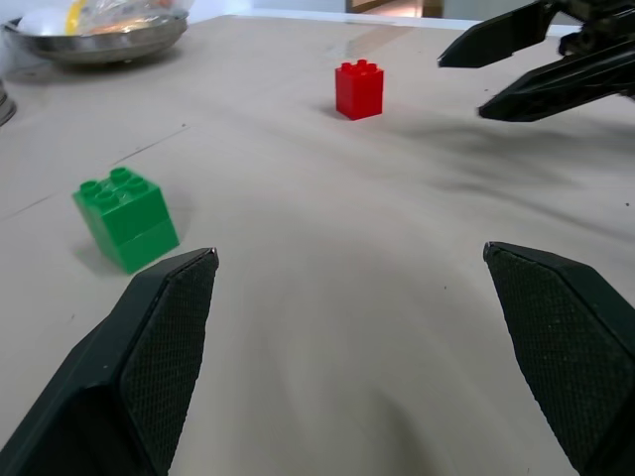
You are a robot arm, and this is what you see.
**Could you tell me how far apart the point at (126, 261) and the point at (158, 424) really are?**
14.0 cm

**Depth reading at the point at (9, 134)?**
33.8 cm

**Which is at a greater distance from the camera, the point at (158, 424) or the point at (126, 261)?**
The point at (126, 261)

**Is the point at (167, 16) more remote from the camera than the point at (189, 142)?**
Yes

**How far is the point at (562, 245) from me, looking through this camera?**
18.8 cm

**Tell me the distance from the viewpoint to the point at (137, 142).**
31.1 cm

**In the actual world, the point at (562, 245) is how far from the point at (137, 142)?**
30.1 cm

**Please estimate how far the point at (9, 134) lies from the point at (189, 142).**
17.3 cm

